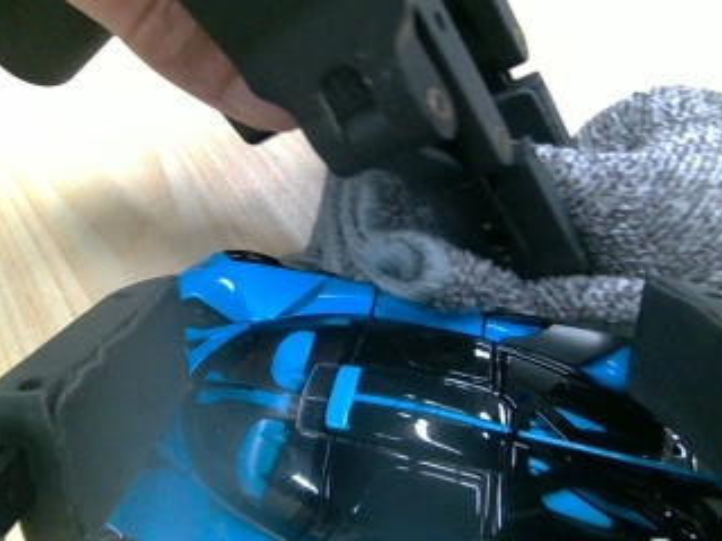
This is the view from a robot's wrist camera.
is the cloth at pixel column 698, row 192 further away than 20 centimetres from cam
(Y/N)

N

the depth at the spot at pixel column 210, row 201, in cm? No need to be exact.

approx. 16 centimetres

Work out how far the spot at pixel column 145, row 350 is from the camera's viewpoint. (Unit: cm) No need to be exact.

approx. 7 centimetres

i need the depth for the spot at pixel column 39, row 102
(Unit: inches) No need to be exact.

approx. 7 inches

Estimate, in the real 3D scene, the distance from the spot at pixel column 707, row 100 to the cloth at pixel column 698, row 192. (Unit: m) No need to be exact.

approx. 0.04 metres

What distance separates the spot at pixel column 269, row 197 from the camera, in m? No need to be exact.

approx. 0.16 metres

